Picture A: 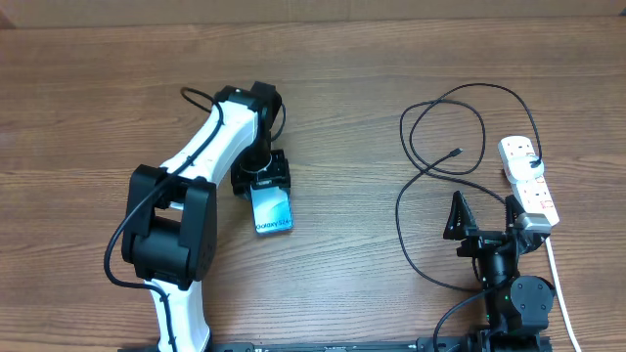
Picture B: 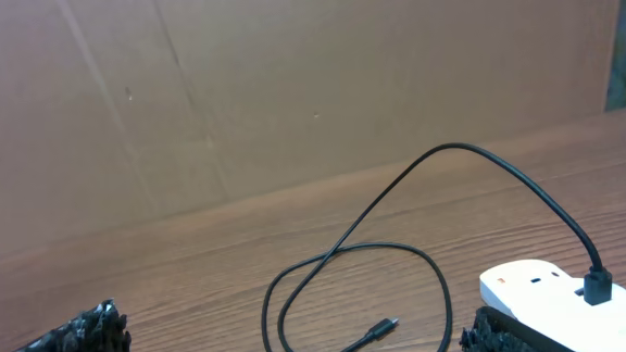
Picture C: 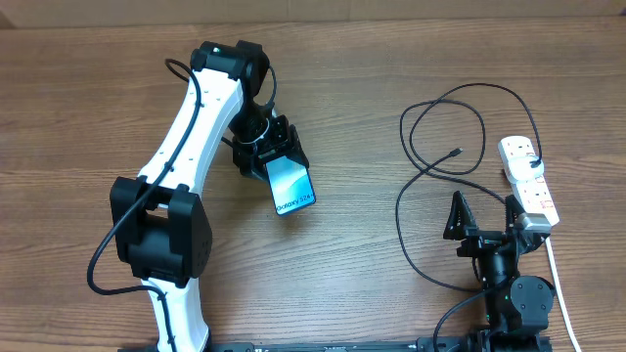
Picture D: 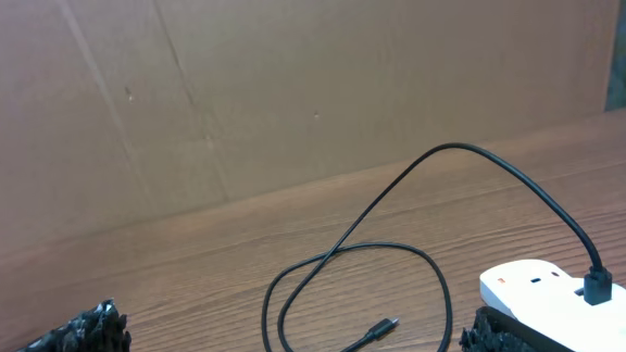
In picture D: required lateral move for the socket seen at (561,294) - Right.
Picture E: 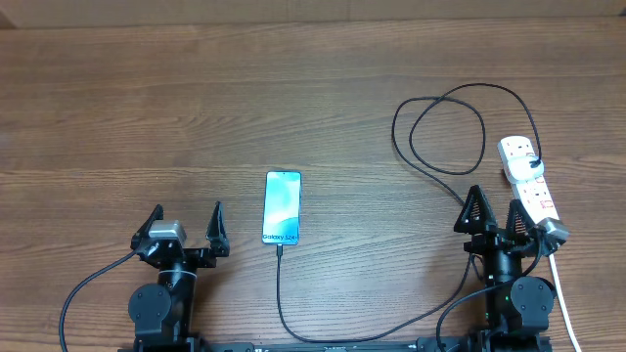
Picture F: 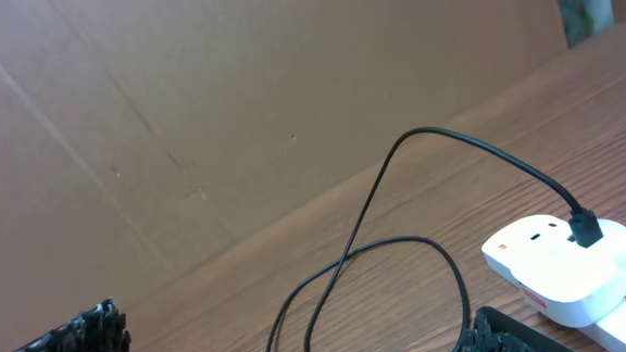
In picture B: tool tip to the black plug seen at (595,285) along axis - 9.6 centimeters.
